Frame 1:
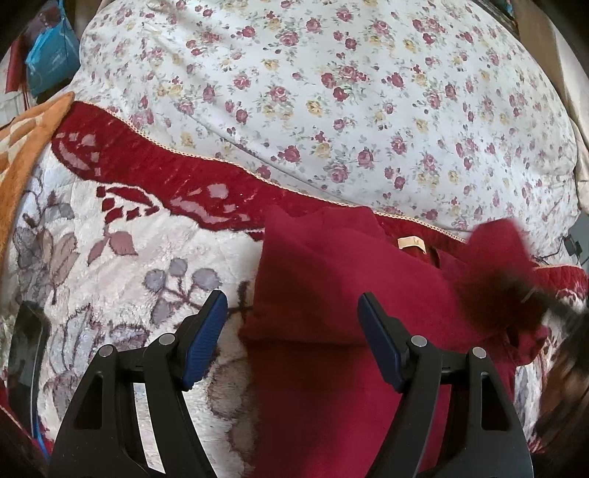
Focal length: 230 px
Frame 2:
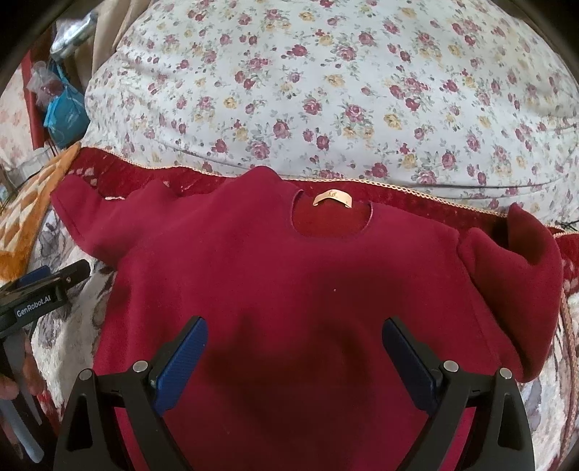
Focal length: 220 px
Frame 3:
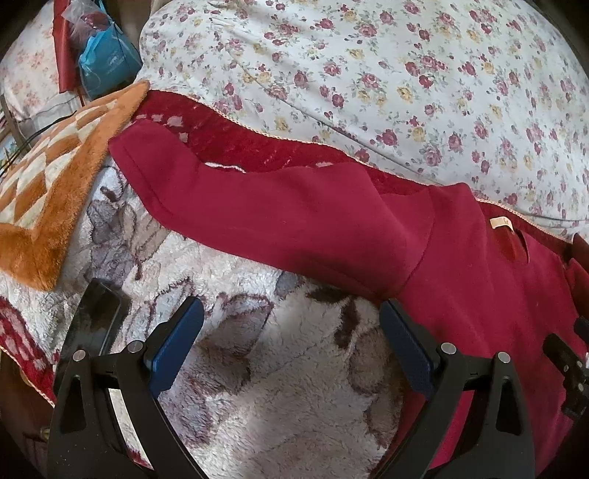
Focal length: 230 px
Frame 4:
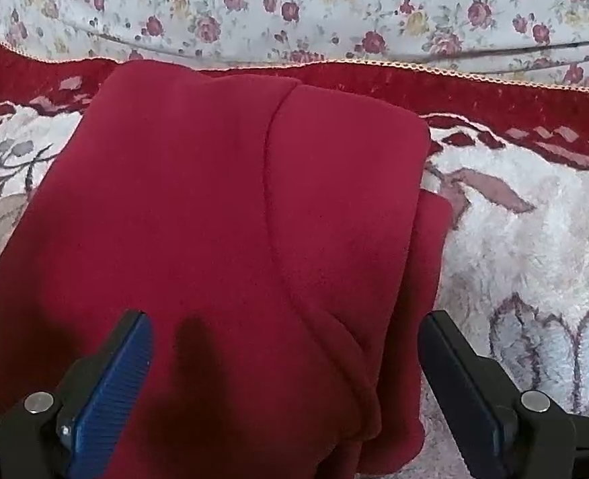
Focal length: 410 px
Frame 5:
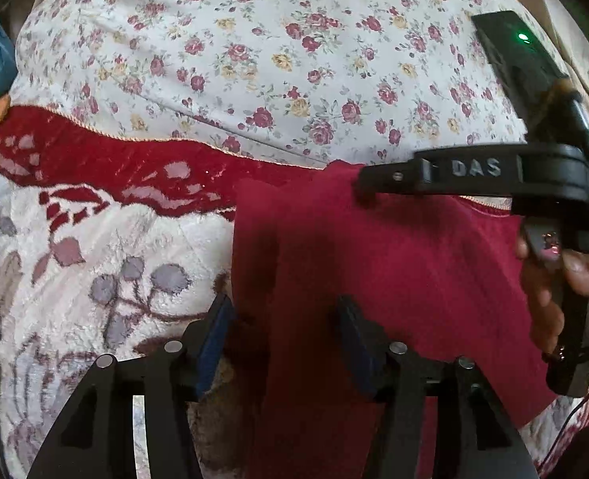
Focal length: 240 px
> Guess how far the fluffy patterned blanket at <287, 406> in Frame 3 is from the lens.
0.115 m
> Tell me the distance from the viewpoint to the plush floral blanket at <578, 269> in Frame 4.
0.202 m
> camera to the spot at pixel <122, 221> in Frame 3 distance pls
0.218 m
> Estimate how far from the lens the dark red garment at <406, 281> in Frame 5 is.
0.140 m
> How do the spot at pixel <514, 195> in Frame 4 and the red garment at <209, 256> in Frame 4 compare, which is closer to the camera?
the red garment at <209, 256> in Frame 4
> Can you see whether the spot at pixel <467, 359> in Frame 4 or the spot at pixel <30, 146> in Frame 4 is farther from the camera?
the spot at pixel <30, 146> in Frame 4
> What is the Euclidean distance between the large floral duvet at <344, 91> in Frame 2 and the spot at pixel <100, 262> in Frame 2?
0.410 m
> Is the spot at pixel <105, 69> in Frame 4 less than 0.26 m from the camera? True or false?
false
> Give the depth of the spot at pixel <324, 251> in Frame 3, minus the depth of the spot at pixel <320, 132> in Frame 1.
-0.131 m
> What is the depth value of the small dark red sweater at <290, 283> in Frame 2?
0.178 m
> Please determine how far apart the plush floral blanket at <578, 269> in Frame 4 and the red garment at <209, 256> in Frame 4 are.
0.205 m
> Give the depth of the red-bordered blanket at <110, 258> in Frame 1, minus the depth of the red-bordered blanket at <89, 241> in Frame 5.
0.034 m
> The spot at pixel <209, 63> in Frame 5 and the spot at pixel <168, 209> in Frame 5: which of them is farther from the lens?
the spot at pixel <209, 63> in Frame 5
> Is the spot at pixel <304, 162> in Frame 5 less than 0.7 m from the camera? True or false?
true
